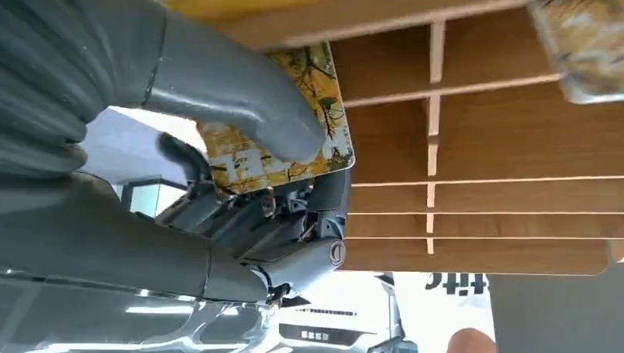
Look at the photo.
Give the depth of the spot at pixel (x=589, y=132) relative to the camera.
Roughly 6.1 inches from the viewpoint.
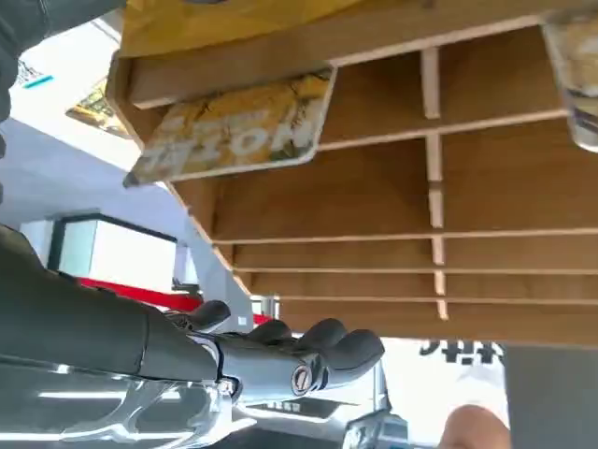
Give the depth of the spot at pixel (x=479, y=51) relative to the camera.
Roughly 4.8 inches from the viewpoint.
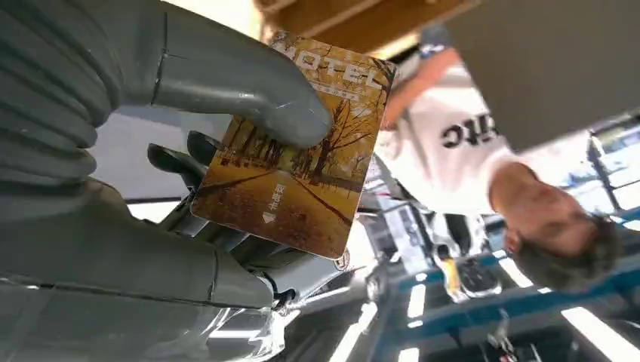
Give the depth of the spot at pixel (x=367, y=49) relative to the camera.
Roughly 9.6 inches from the viewpoint.
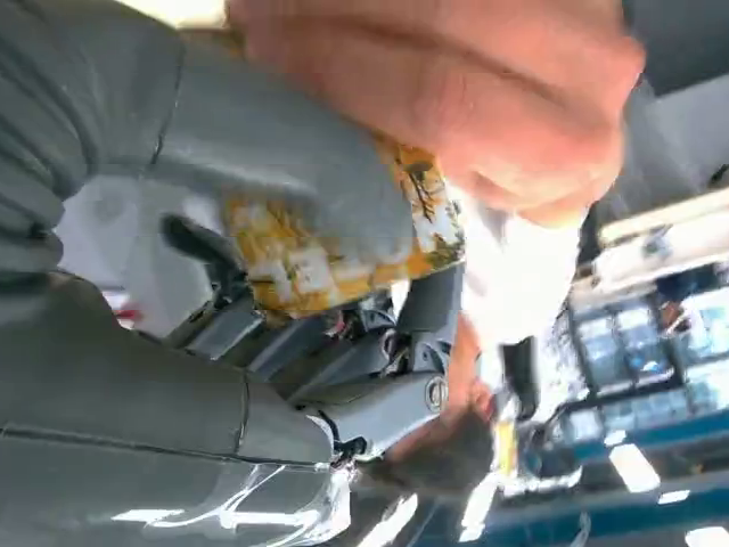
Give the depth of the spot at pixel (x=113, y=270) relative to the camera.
Roughly 55.6 inches from the viewpoint.
